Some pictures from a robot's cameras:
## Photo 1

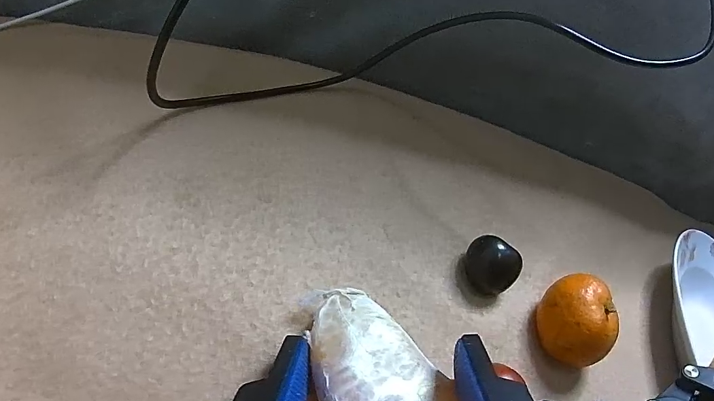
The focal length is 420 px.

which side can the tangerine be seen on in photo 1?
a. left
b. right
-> b
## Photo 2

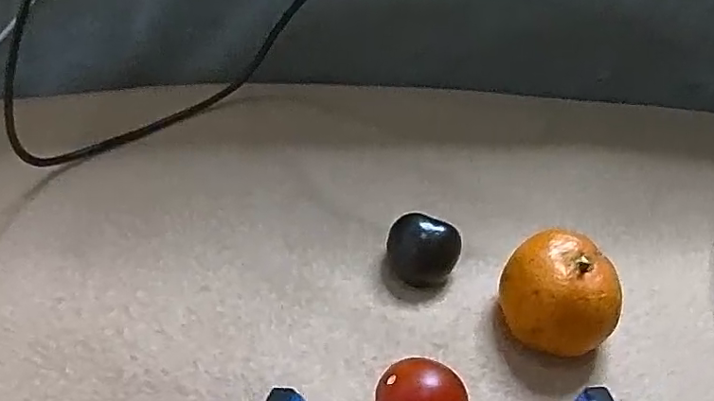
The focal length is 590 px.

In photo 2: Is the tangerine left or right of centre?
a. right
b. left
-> a
